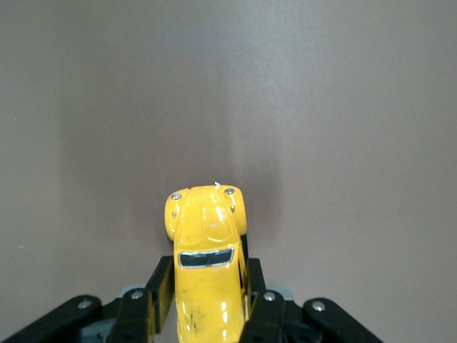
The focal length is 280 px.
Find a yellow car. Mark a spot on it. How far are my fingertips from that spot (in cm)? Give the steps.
Where the fingertips would meet: at (212, 273), depth ≈ 16.4 cm
Yellow car: at (205, 216), depth ≈ 15.3 cm
Forward = object depth − fingertip depth = 15.3 − 16.4 = -1.1 cm
Right of the fingertips ≈ -0.3 cm
Down from the fingertips ≈ -3.6 cm
Total distance = √(forward² + right² + down²) = √((-1.1)² + (-0.3)² + (-3.6)²) = 3.8 cm
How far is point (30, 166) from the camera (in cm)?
18.0
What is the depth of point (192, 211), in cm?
15.5
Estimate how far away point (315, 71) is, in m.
0.183
